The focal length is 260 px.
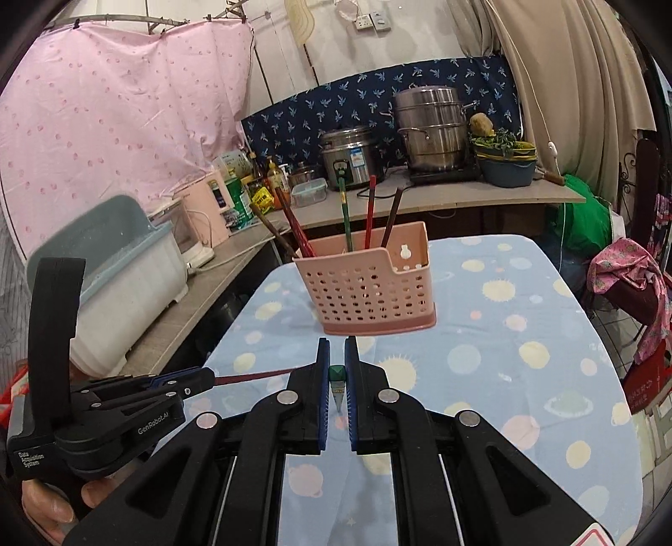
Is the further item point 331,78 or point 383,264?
point 331,78

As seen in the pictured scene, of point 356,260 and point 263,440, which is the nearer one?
point 263,440

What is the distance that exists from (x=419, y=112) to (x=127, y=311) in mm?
1013

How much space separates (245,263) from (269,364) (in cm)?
34.0

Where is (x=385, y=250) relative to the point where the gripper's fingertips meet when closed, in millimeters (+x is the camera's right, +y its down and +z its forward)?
(57, -75, 184)

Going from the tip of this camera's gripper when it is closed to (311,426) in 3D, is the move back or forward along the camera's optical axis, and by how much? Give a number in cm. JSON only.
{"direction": "back", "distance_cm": 6.3}

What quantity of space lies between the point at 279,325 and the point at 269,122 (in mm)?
1199

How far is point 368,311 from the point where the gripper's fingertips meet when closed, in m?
0.254

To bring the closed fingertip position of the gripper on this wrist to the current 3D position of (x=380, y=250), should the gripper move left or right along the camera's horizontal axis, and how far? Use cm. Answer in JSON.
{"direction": "right", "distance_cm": 5.1}

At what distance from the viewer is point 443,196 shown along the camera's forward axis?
0.746m

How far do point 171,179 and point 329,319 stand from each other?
0.880 metres

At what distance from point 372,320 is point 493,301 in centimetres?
20.4

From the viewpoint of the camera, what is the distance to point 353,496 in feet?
0.665

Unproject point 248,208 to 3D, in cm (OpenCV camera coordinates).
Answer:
(-36.5, -29.8, 98.8)

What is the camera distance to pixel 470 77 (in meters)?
0.812

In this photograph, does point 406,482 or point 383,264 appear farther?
point 383,264

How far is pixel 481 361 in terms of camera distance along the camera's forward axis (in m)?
0.292

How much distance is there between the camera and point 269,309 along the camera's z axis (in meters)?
0.547

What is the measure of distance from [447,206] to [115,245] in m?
0.949

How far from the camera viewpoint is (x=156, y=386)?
153mm

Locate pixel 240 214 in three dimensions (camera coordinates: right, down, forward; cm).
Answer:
(-38.7, -27.0, 96.1)

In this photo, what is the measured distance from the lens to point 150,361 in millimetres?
381

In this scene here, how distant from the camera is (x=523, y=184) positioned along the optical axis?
0.678 m

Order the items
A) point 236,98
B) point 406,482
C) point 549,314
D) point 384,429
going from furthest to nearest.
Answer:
point 236,98, point 549,314, point 384,429, point 406,482

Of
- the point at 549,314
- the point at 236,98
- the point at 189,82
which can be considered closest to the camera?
the point at 549,314

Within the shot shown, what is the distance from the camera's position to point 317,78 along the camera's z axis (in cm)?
107.5

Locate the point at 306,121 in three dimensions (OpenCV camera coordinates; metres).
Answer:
(-0.162, -0.826, 1.151)
